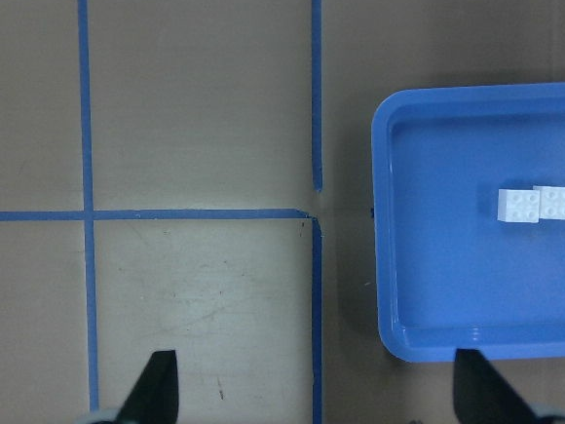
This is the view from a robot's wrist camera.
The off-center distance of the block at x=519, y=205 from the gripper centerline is 22 centimetres right.
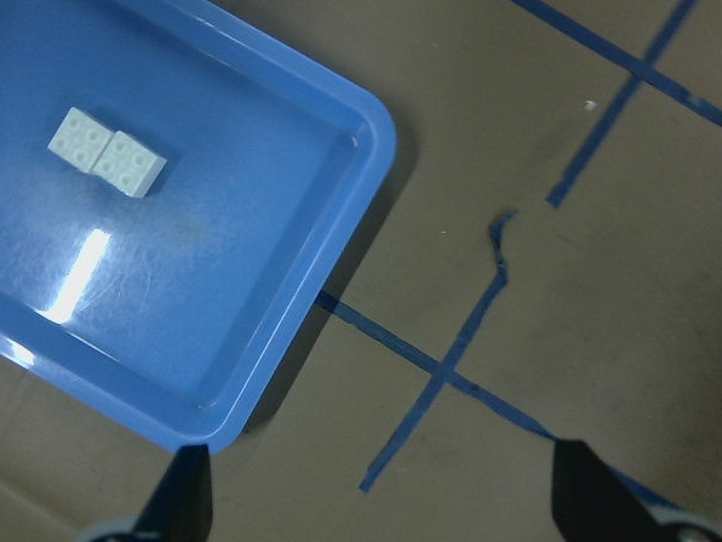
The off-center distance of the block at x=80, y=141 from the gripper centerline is 18 centimetres left.
